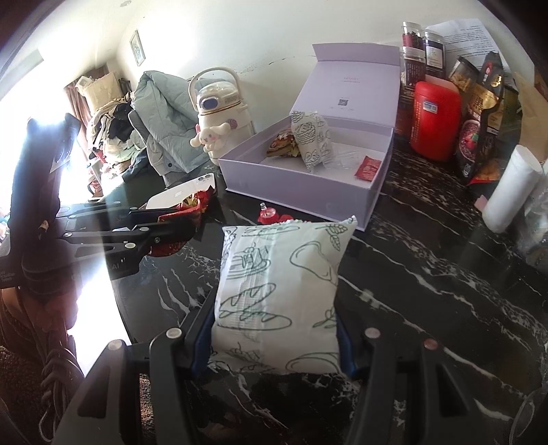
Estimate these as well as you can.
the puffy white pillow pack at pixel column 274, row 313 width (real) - 5.1cm
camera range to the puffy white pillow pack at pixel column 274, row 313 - 7.9cm
